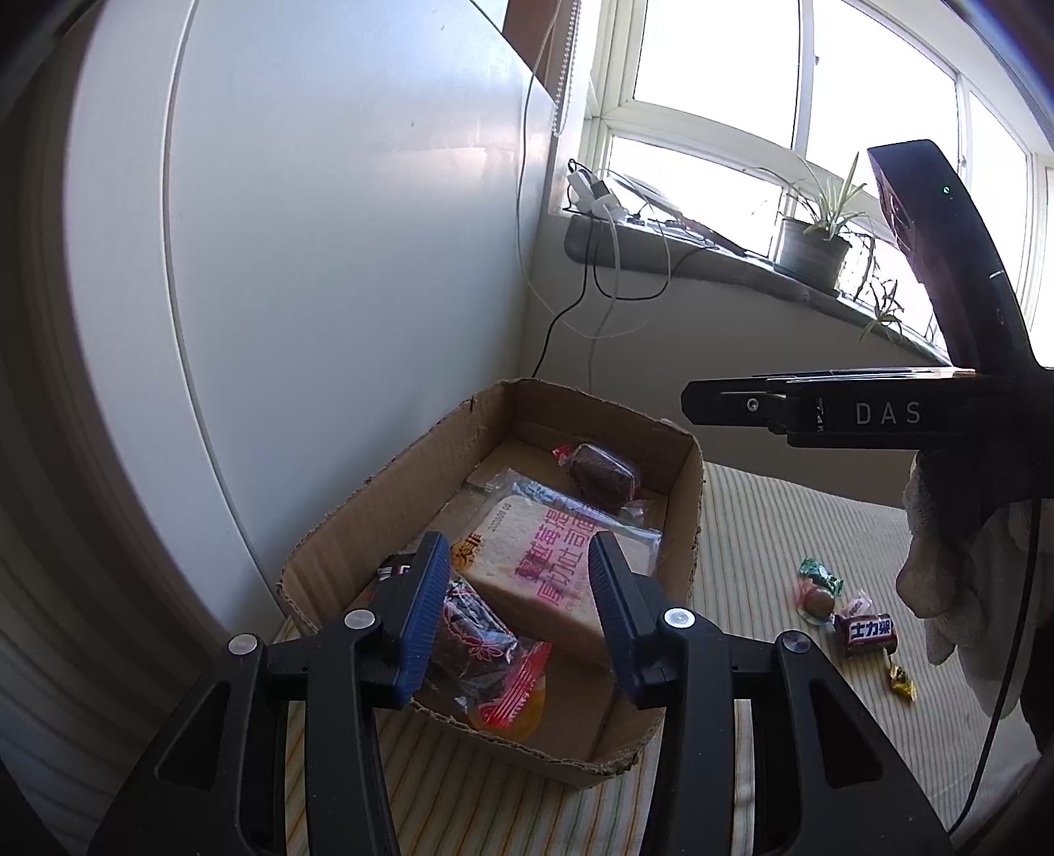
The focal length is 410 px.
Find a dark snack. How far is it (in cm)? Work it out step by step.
Location: (605, 477)
Edges: (553, 450), (637, 497)
Apparent size = √((637 - 553)² + (497 - 450)²) = 96 px
Real size ≈ 7.0 cm
Distance from the camera = focal length · real size / apparent size = 410 · 7.0 / 96 = 29.9 cm
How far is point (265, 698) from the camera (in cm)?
5.4
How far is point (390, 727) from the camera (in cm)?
15.0
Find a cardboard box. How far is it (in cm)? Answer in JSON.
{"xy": [591, 735], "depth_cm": 15.8}
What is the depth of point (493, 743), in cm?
10.9
